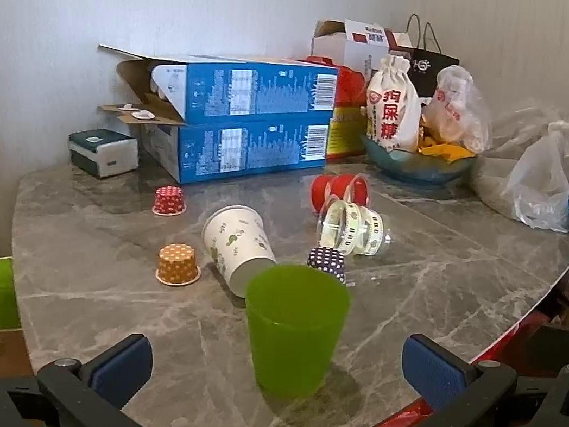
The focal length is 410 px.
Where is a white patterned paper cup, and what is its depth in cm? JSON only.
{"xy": [241, 249], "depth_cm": 39.5}
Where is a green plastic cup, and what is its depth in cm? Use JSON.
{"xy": [296, 331], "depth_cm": 25.8}
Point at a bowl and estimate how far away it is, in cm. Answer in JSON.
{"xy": [421, 165], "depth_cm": 71.0}
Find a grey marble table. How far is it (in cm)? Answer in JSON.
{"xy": [103, 252], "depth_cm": 47.0}
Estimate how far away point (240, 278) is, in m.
0.394
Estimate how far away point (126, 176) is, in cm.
70.5
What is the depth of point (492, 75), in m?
0.961
